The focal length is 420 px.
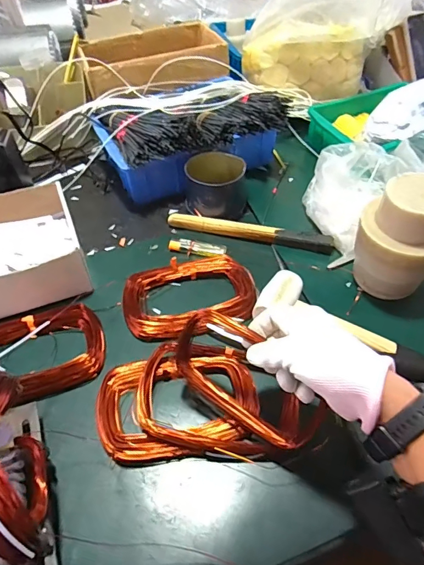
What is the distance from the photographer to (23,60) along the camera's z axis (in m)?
0.746

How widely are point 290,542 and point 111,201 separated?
58.0 cm

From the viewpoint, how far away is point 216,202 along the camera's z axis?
0.664 m

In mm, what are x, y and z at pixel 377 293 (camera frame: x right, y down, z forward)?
(226, 15, 570)

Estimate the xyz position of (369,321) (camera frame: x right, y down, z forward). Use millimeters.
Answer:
(211, 52, 558)

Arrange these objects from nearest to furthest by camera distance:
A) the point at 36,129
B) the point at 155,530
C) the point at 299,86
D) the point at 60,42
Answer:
the point at 155,530, the point at 36,129, the point at 299,86, the point at 60,42

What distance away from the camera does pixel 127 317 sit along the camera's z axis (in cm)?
56.0

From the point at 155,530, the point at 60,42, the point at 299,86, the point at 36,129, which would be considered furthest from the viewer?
the point at 60,42

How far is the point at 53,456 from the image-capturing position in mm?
448

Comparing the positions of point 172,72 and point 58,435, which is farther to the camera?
point 172,72

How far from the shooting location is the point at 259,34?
80.2 cm

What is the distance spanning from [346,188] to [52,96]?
1.924 feet

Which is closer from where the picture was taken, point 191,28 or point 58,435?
point 58,435

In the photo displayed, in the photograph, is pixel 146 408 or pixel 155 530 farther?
pixel 146 408

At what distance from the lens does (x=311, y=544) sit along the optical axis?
395 mm

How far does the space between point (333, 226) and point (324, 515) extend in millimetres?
388

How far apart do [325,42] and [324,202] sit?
41.4cm

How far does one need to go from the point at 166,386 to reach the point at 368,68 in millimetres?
841

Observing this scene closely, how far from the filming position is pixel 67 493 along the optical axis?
0.425m

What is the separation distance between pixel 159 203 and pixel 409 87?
495 millimetres

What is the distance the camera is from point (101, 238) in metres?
0.675

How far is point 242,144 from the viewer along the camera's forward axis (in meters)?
0.735

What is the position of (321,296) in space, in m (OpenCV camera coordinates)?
(0.152, 0.019, 0.580)
